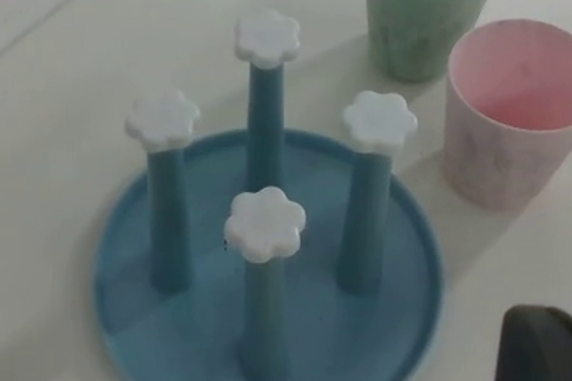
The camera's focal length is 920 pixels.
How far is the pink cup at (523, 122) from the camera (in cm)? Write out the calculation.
Actual span ≈ 10.4 cm
Opposite edges: (519, 206), (529, 20)
Span in pixels = √((529 - 519)² + (206 - 20)²) = 186 px
Depth = focal length · actual span / span in pixels = 920 · 10.4 / 186 = 51.4 cm
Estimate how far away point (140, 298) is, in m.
0.523
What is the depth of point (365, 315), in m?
0.505
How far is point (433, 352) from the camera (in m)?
0.493
